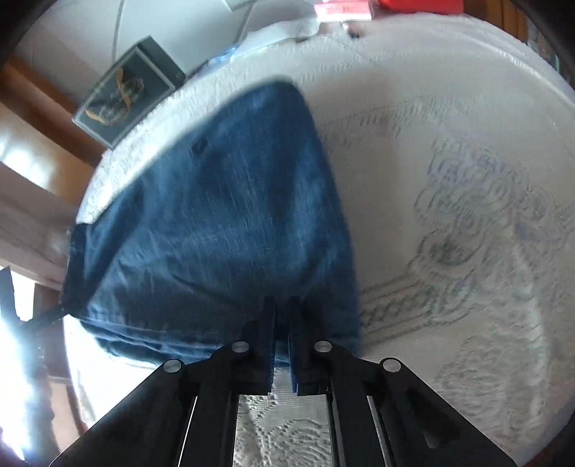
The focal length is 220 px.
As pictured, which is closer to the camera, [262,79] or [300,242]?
[300,242]

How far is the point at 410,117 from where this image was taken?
0.457 ft

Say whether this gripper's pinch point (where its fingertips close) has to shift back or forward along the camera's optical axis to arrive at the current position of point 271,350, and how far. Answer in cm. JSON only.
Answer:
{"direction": "back", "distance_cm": 5.4}

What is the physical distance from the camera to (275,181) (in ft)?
0.47

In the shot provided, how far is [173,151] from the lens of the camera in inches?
7.59

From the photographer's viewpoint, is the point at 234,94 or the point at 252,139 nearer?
the point at 252,139

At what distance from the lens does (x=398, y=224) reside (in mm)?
120

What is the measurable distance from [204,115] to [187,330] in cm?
27.7

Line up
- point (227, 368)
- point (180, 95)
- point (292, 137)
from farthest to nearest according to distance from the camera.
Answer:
point (180, 95) → point (292, 137) → point (227, 368)

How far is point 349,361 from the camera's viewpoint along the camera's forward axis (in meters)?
0.07

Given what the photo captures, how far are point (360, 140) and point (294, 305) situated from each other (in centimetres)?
13.1

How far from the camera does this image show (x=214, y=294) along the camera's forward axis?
144mm

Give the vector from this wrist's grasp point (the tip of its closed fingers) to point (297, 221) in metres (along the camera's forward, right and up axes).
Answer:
(0.003, 0.008, 0.051)

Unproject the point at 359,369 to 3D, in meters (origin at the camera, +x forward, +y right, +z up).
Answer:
(0.062, 0.026, -0.042)

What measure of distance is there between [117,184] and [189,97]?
0.21m

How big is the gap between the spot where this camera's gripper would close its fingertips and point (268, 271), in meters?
0.02

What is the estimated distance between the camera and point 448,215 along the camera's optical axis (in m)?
0.11

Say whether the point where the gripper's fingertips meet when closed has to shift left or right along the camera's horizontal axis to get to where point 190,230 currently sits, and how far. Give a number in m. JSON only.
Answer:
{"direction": "left", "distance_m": 0.074}

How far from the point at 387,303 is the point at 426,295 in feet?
0.08

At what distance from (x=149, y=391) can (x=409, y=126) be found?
0.22 meters

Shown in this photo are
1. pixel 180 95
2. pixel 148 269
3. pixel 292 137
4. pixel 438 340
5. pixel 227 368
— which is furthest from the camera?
pixel 180 95

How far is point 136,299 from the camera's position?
0.554 ft

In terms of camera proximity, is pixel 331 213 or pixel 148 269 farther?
pixel 148 269

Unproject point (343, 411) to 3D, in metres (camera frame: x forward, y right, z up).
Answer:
(0.046, 0.017, -0.045)

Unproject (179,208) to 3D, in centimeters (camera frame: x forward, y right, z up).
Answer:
(17.4, -8.8, 3.2)

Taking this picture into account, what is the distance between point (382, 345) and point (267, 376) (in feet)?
0.24

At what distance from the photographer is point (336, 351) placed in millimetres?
71
